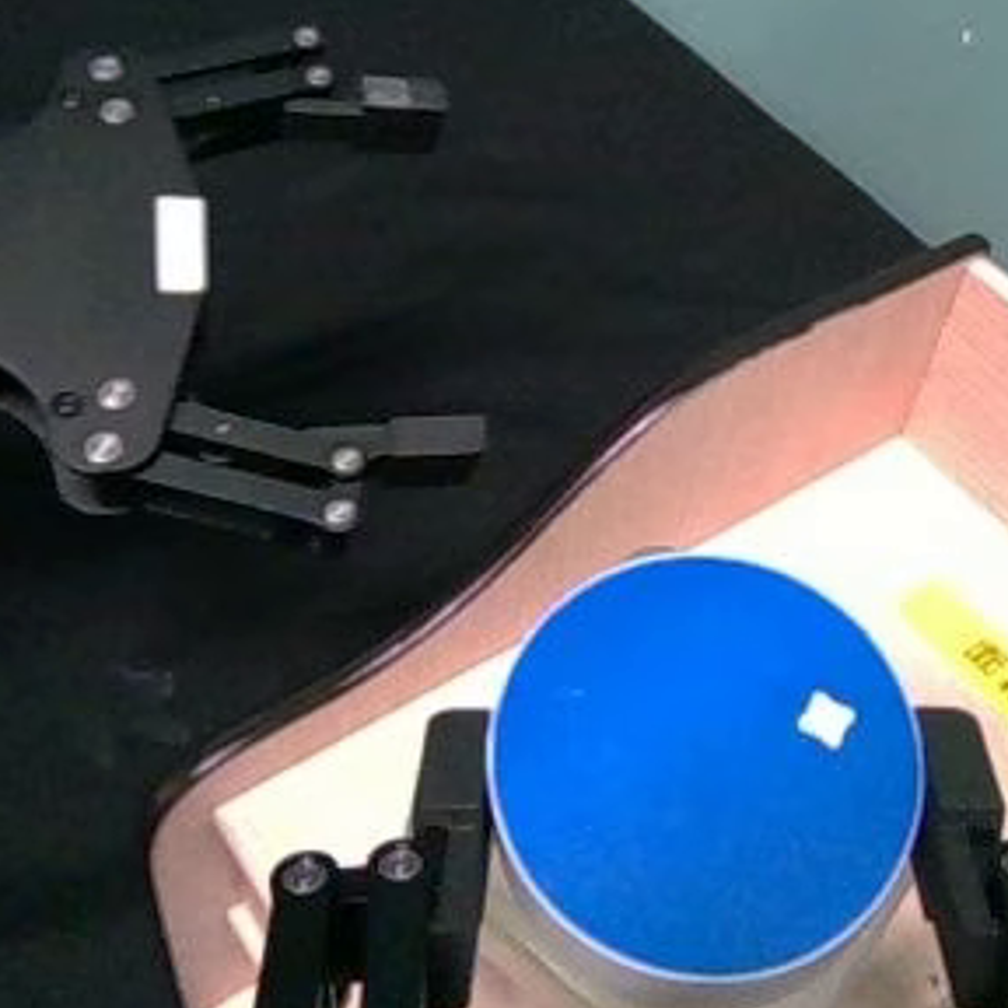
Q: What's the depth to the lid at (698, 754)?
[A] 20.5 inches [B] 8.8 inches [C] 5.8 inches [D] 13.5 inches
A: C
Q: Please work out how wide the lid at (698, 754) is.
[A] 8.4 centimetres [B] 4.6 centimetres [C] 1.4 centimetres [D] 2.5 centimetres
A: B
